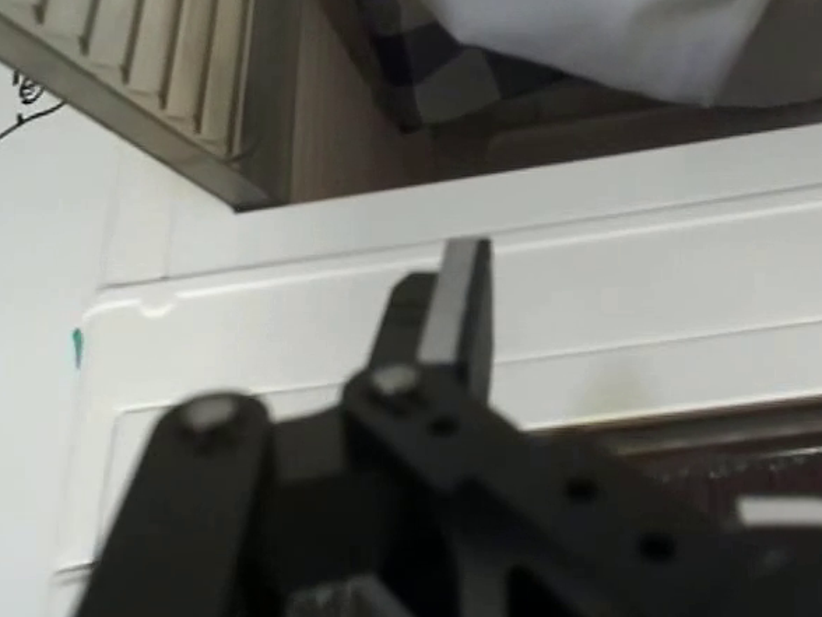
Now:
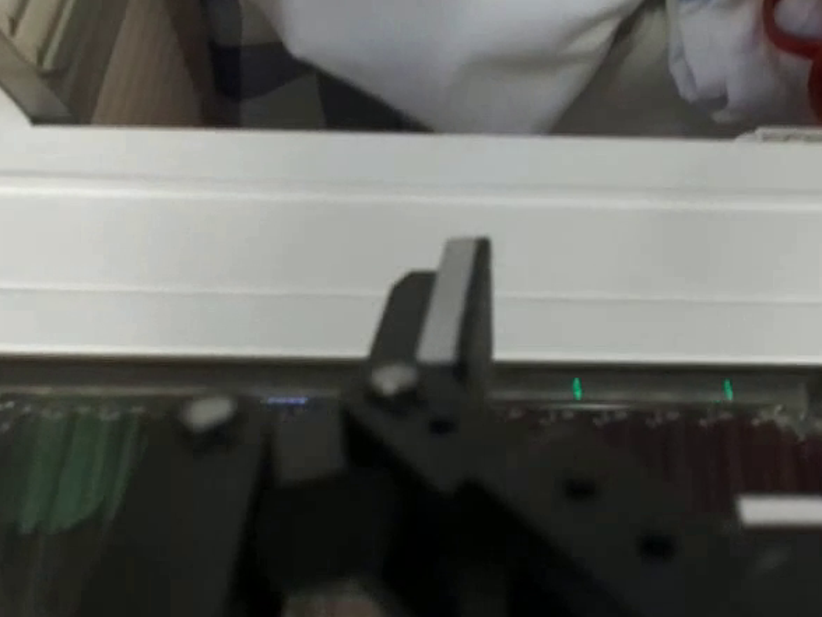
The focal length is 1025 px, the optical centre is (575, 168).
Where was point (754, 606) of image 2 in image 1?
on the gripper
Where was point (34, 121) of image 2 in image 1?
[236, 209]
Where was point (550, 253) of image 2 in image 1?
[798, 276]
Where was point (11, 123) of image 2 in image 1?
[215, 215]
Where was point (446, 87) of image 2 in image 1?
[621, 41]
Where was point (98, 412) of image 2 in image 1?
hidden
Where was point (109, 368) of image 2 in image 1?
hidden
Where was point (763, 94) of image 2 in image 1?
out of view
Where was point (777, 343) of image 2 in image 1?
out of view
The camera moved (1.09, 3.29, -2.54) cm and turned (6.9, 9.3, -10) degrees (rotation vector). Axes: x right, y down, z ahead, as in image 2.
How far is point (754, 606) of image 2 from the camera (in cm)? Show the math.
Match in image 1: it moves with the camera, so can't triangulate
Depth ≈ 7.5 cm
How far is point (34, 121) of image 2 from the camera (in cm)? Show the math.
Match in image 1: (236, 209)
Lens distortion: small
Corrected for the turn = (236, 209) rotated by (-6.9, -9.3, 10) degrees = (22, 261)
Shift in y = 261 − 121 = 140 px
Pixels from centre = 261 − 168 = 93 px
Depth = (focal length × move down − pixels from centre × move ahead) / shift = (1025 × 3.29 − 93 × (-2.54)) / 140 = (3372.25 − (-236.22)) / 140 = 3608.47 / 140 = 25.8 cm
